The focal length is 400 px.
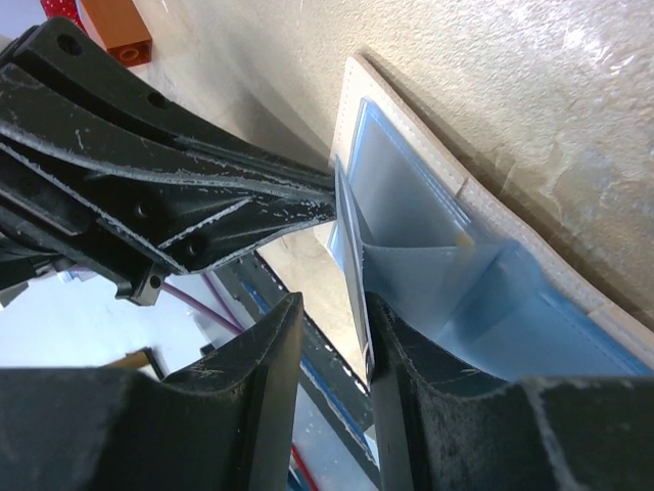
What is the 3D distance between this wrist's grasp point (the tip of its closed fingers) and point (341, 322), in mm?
99

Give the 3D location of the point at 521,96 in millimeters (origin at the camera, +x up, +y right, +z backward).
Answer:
(36, 44, -94)

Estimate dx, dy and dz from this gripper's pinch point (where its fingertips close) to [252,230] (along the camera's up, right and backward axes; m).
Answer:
(0.026, -0.032, -0.013)

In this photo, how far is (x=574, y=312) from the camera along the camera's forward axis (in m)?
0.10

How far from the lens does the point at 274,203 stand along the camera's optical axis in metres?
0.15

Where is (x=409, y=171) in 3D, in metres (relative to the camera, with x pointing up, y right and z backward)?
(0.026, 0.024, -0.132)

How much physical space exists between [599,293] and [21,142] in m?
0.16

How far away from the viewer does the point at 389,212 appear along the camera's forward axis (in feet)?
0.49

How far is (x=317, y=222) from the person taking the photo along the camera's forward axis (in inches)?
6.24

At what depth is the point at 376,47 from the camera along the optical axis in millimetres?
122

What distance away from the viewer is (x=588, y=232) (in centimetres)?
9.6

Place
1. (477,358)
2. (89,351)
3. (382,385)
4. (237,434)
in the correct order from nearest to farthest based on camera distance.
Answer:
(237,434) → (382,385) → (477,358) → (89,351)

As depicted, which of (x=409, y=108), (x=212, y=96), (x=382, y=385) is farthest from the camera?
(x=212, y=96)

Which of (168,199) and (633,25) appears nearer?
(633,25)

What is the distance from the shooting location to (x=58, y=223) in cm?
13.8

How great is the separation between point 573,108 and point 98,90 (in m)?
0.15

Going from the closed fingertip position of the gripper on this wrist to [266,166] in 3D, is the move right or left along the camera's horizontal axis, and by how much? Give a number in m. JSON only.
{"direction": "left", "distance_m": 0.025}

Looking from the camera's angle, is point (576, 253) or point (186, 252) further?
point (186, 252)

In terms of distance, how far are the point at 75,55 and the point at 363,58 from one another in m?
0.10

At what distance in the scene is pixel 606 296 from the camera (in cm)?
10.0

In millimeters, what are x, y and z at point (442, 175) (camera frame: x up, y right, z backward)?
(23, 32, -120)

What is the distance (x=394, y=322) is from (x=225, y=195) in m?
0.08

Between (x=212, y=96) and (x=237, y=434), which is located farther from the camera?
(x=212, y=96)

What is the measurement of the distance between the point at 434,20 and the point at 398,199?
59 millimetres

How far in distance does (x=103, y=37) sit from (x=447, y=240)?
0.27 meters

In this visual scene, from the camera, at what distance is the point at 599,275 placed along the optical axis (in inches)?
3.89

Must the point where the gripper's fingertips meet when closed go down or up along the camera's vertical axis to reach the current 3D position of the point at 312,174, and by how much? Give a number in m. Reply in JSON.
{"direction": "up", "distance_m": 0.048}
